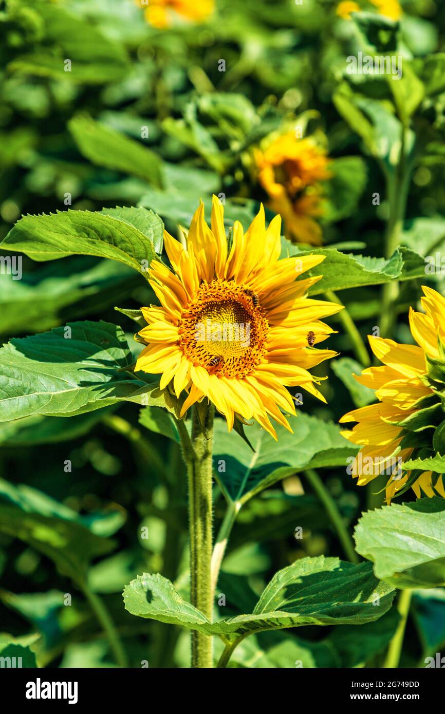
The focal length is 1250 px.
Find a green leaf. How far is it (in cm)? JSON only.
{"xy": [278, 599], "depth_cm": 101.5}
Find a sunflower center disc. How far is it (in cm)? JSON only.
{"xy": [223, 329], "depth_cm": 101.9}
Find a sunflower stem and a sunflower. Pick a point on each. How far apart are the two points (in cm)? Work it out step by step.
Sunflower stem: pixel (201, 526), depth: about 102.8 cm
Sunflower: pixel (234, 320), depth: about 102.2 cm
Gap in the image plane: about 17.0 cm
Depth gap = 102.8 - 102.2 = 0.6 cm
Straight-line distance = sqrt(gap in the image plane^2 + depth gap^2) = sqrt(17.0^2 + 0.6^2) = 17.0 cm
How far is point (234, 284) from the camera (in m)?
1.027
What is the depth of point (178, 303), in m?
0.997
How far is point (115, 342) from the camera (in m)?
1.038
